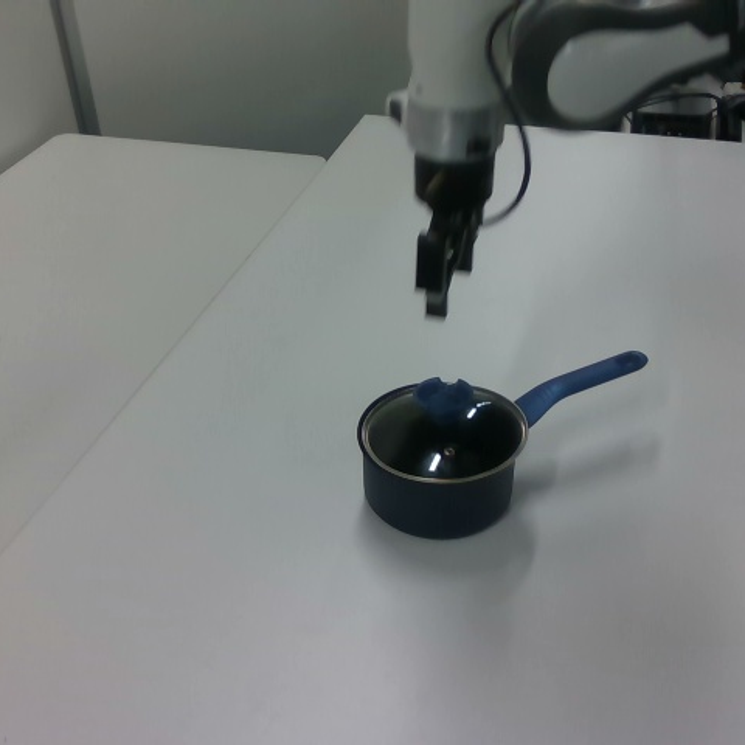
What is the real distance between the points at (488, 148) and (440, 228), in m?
0.092
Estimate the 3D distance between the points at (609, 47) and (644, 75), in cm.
3.8
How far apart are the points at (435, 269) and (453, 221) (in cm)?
4.9
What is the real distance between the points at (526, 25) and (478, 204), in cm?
17.9
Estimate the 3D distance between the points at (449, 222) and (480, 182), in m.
0.047
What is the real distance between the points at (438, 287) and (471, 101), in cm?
17.2
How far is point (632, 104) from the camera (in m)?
0.718
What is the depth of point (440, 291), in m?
0.883
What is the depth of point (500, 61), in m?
0.797
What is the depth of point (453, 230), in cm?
88.6
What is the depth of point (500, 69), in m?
0.802
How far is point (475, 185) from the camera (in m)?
0.859
